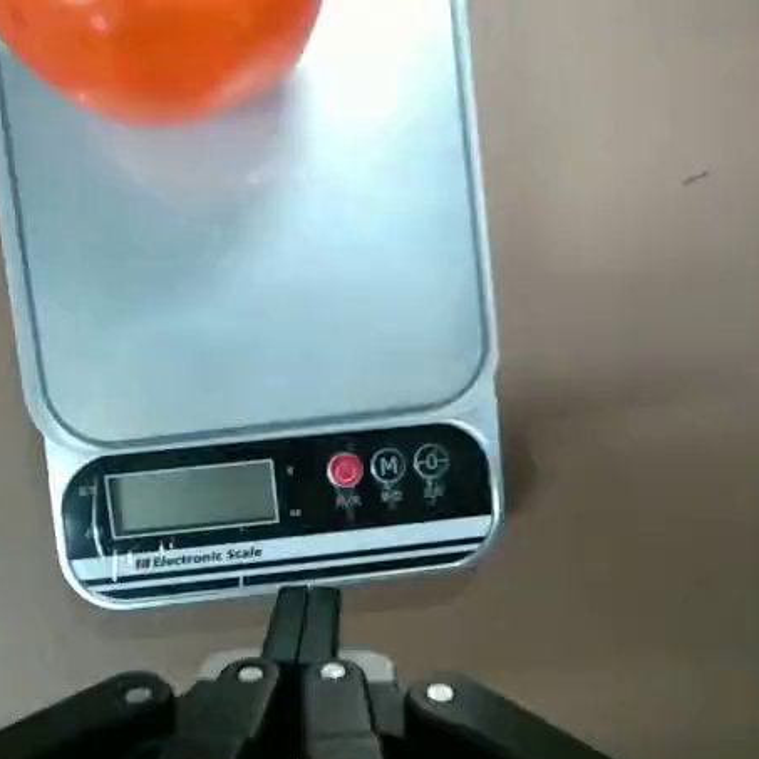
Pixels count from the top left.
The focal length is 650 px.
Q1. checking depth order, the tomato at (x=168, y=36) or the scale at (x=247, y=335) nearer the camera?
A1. The tomato

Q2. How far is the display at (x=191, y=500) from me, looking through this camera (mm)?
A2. 213mm

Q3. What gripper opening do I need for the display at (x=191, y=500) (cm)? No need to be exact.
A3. 2cm

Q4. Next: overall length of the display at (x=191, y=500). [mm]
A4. 54mm

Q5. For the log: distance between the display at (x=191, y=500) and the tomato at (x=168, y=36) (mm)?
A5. 134mm

